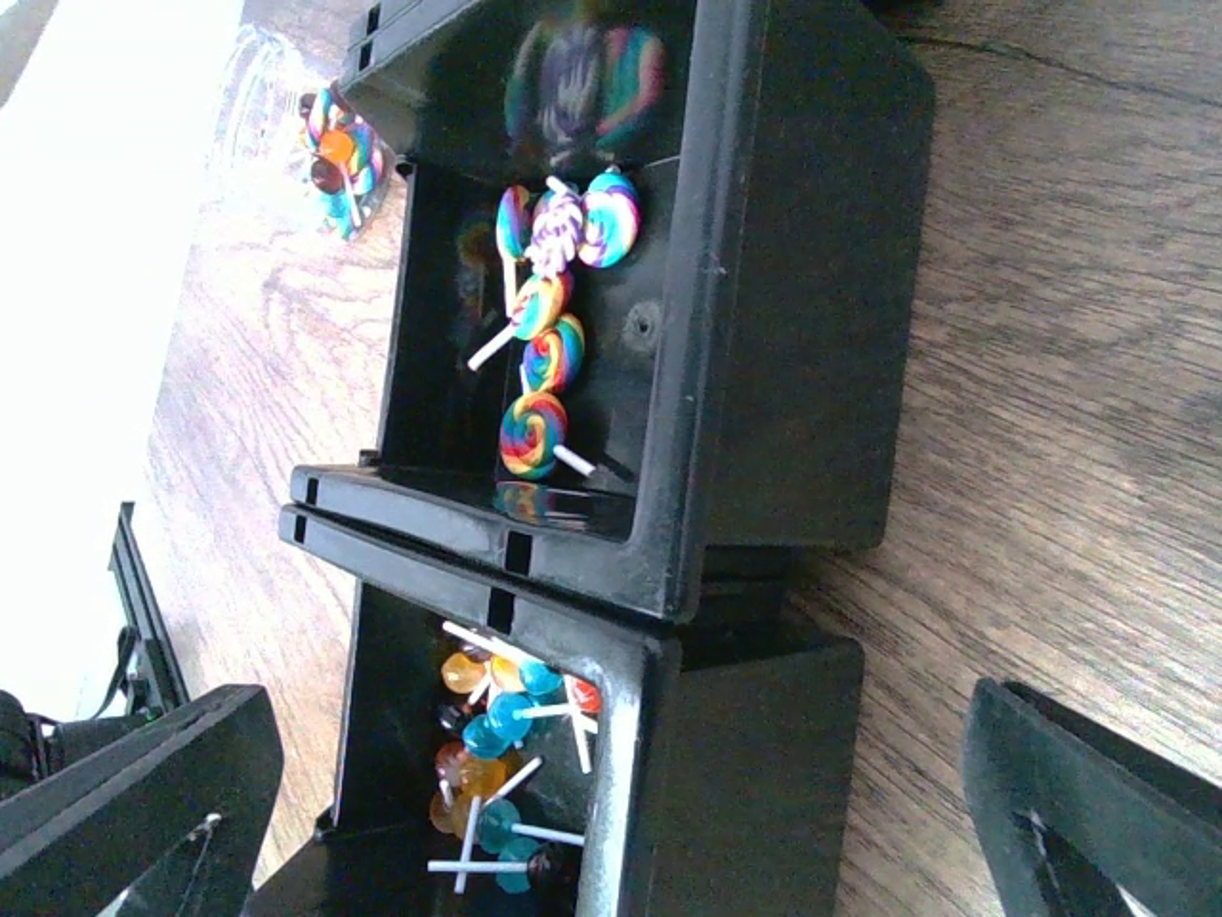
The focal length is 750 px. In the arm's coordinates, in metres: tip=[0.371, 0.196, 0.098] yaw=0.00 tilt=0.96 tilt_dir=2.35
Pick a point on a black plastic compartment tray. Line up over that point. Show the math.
Black plastic compartment tray: pixel (728, 725)
Going straight down, the gripper lands at: (652, 722)
Gap right in the picture ≈ -0.008 m (measured in the arm's xy plane; from this camera angle, the point appears right of the landing spot)
Gap up in the picture ≈ -0.005 m
Picture right, in the arm's axes = (cos(yaw), sin(yaw)) = (cos(0.00), sin(0.00)) = (1.000, 0.000)
Picture up, in the arm's axes = (-sin(yaw), cos(yaw)) = (0.000, 1.000)
Move = gap right * picture right + gap up * picture up = -0.008 * (1.000, 0.000) + (-0.005) * (0.000, 1.000) = (-0.008, -0.005) m
Target = tip + move = (0.371, 0.196) + (-0.008, -0.005) = (0.363, 0.191) m
Length of the move = sqrt((-0.008)^2 + (-0.005)^2) = 0.009 m
Lined up already (within 0.02 m)? 0.009 < 0.02, so yes
